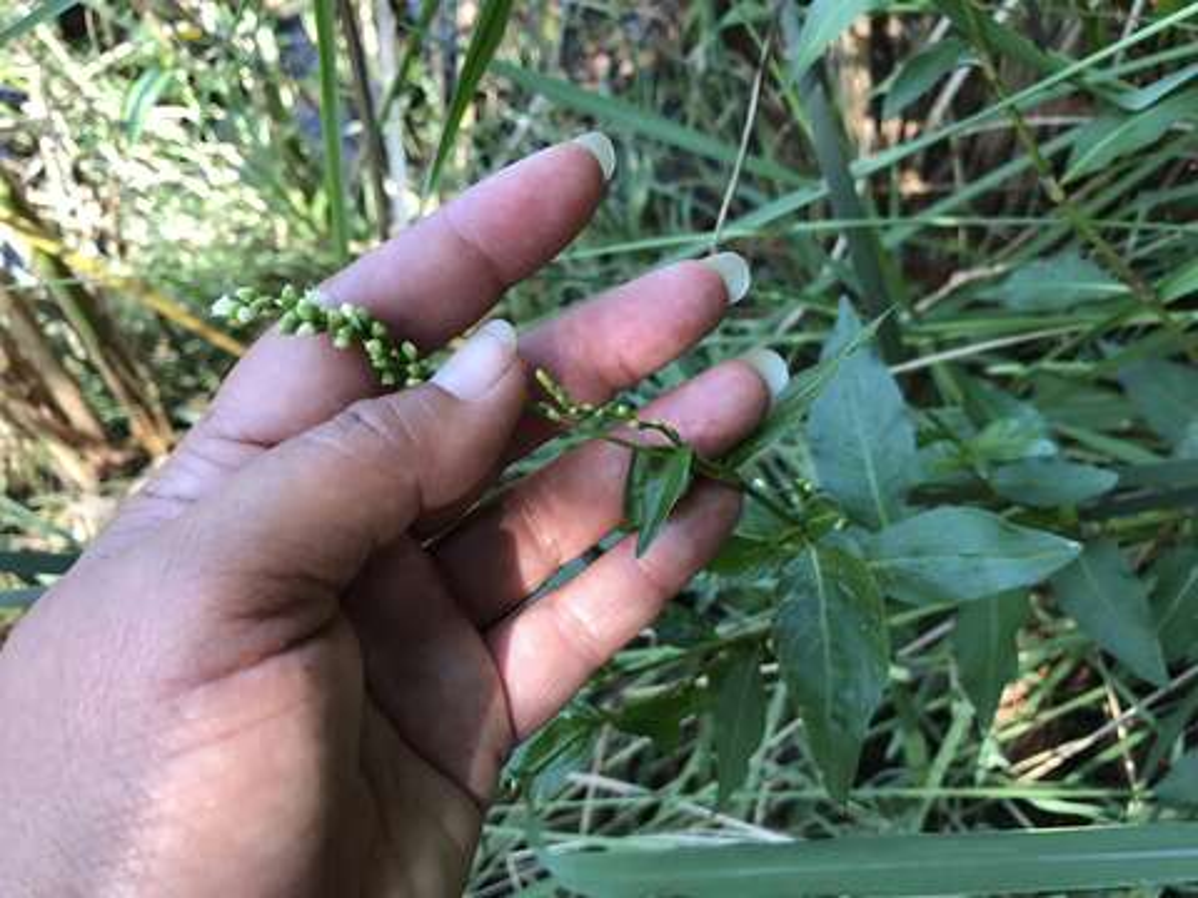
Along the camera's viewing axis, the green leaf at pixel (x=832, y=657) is 35.2 centimeters out.
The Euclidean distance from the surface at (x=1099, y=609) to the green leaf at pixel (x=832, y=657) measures 7.7 centimeters.
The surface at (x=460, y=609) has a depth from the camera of 42.5 centimeters.
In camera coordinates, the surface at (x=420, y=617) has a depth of 42.0 centimeters.
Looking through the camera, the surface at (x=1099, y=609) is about 39.7 centimeters away.
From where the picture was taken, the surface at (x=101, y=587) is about 37.3 centimeters away.
